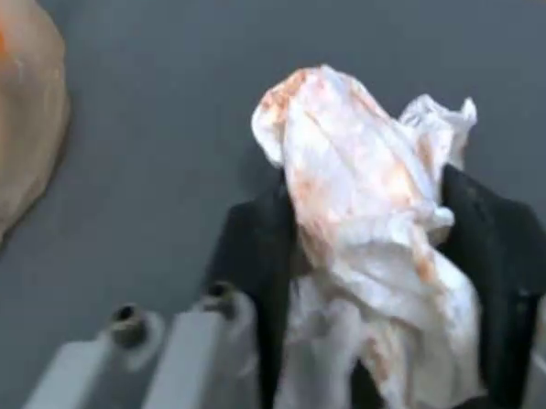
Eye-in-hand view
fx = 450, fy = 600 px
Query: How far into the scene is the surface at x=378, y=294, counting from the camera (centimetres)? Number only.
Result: 9.4
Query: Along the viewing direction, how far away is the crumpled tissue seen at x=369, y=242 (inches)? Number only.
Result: 3.6
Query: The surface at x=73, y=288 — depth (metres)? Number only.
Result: 0.121
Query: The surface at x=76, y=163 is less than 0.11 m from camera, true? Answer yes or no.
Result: No.
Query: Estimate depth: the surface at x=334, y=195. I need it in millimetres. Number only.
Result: 101
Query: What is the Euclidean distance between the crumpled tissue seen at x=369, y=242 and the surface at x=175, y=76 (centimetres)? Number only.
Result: 9.1
